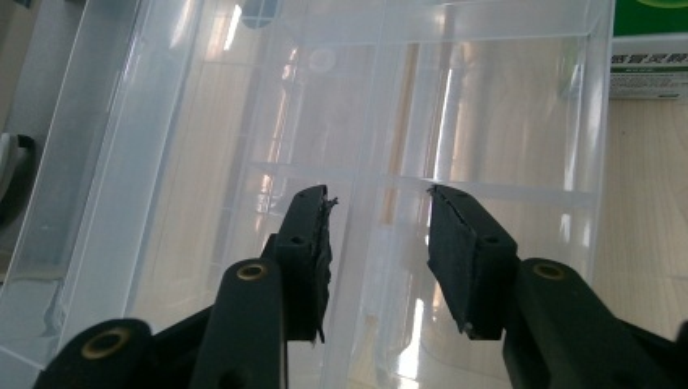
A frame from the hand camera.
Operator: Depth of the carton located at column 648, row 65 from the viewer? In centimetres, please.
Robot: 21.3 centimeters
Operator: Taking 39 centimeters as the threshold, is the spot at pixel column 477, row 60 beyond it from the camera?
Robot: no
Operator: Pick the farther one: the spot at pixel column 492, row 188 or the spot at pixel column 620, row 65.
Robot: the spot at pixel column 492, row 188
